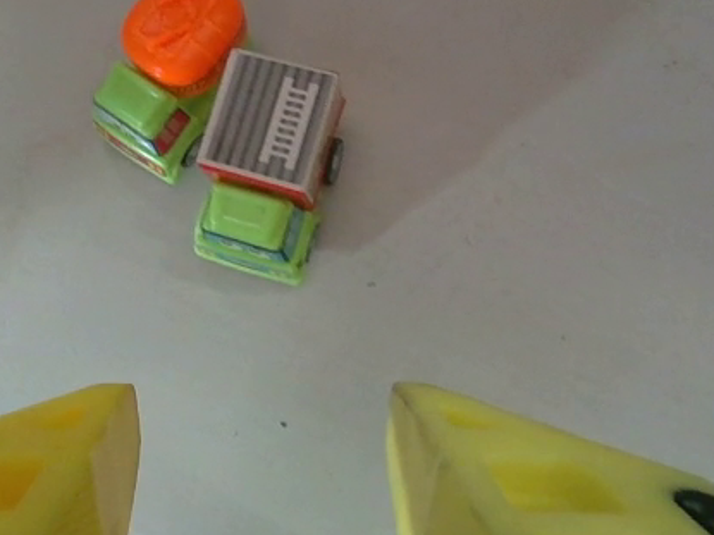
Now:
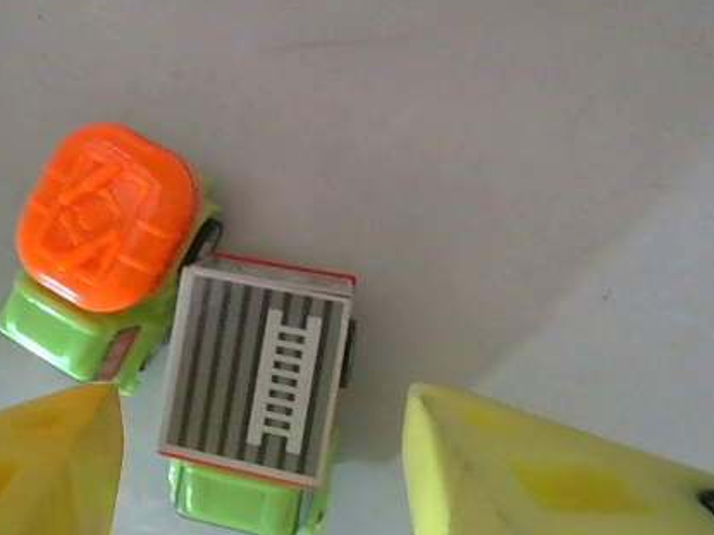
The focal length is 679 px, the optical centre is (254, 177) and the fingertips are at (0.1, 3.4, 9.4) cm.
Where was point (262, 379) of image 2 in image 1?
[274, 120]
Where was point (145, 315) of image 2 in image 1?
[194, 111]
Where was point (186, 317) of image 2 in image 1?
[230, 78]
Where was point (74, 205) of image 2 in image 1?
[166, 7]
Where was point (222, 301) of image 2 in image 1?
[255, 70]
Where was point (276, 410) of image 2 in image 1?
[281, 141]
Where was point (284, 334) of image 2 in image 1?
[293, 93]
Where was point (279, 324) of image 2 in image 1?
[290, 86]
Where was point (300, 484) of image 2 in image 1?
[291, 190]
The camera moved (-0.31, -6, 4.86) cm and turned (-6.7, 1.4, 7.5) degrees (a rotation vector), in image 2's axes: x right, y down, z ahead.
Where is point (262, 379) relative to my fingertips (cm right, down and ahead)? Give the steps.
In image 1: (274, 120)
Lens distortion: small
Without the rotation = (274, 120) rotated by (6.7, -1.4, -7.5) degrees = (245, 38)
Parallax in y = 38 - 379 = -341 px
Pixels from centre = 38 - 177 = -139 px
Depth = (focal length * move down - pixels from centre * move ahead) / parallax = (679 * (-6) - (-139) * 4.86) / (-341) = (-4074 - (-675.54)) / (-341) = -3398.46 / (-341) = 10.0 cm
Right of the camera = (x - centre x) * depth / focal length = (262 - 254) * 10.0 / 679 = 0.1 cm
Down from the camera = (y - centre y) * depth / focal length = (379 - 177) * 10.0 / 679 = 3.0 cm
Offset = (right, down, depth) - fingertips = (0.1, 3.0, 10.0) - (0.1, 3.4, 9.4) = (0.0, -0.4, 0.6) cm
Between the fingers? maybe
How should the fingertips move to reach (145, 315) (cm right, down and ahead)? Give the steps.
In image 1: (194, 111)
Lens distortion: small
Without the rotation = (194, 111) rotated by (6.7, -1.4, -7.5) degrees = (163, 39)
Parallax in y = 39 - 315 = -276 px
Pixels from centre = 39 - 177 = -138 px
Depth = (focal length * move down - pixels from centre * move ahead) / parallax = (679 * (-6) - (-138) * 4.86) / (-276) = (-4074 - (-670.68)) / (-276) = -3403.32 / (-276) = 12.3 cm
Right of the camera = (x - centre x) * depth / focal length = (145 - 254) * 12.3 / 679 = -2.0 cm
Down from the camera = (y - centre y) * depth / focal length = (315 - 177) * 12.3 / 679 = 2.5 cm
Offset = (right, down, depth) - fingertips = (-2.0, 2.5, 12.3) - (0.1, 3.4, 9.4) = (-2.1, -0.9, 2.9) cm
Between the fingers? no
